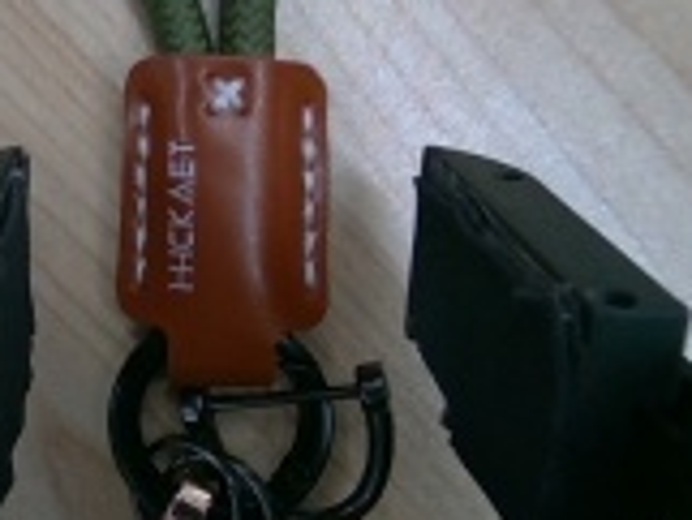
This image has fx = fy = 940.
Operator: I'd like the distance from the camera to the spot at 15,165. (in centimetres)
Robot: about 10.4 centimetres
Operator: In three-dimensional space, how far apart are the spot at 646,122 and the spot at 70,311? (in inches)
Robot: about 3.1 inches
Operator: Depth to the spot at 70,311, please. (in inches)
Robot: about 4.7 inches
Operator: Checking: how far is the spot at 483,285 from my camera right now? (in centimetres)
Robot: about 8.8 centimetres
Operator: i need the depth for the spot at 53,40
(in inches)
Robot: about 4.6 inches
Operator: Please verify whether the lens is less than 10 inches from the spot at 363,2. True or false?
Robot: true
